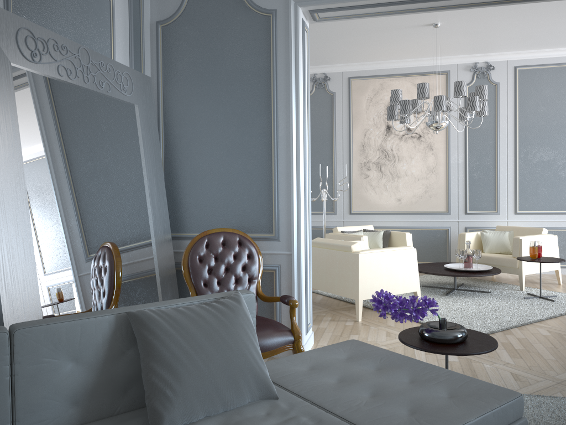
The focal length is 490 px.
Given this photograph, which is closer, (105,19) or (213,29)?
(105,19)

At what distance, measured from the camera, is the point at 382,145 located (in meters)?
6.49

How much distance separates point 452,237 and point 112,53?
4.90 meters

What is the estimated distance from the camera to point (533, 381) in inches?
105

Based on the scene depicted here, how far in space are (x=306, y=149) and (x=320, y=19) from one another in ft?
2.88

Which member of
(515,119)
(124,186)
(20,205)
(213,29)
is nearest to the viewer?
(20,205)

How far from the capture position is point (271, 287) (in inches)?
122

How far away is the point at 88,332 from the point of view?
1448mm

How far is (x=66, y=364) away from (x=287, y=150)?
1.94 metres

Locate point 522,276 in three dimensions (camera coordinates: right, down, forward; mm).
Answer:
(2454, 749, 5031)

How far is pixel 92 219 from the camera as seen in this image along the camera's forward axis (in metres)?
2.39

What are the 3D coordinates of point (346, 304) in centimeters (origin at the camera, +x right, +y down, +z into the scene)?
(59, 93, 457)

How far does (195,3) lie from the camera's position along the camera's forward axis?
3.18m

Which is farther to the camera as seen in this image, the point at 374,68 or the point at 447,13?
the point at 374,68

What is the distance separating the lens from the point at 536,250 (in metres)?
4.66

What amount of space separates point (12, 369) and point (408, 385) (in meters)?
1.24

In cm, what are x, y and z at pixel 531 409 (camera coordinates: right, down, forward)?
(117, 96, 230)

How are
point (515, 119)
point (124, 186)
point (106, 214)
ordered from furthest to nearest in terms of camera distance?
point (515, 119) → point (124, 186) → point (106, 214)

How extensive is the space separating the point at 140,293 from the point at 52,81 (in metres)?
1.19

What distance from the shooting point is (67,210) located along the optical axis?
2224mm

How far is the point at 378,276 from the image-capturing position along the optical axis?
13.3ft

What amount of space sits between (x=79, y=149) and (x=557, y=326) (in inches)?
140

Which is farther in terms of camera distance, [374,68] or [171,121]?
[374,68]
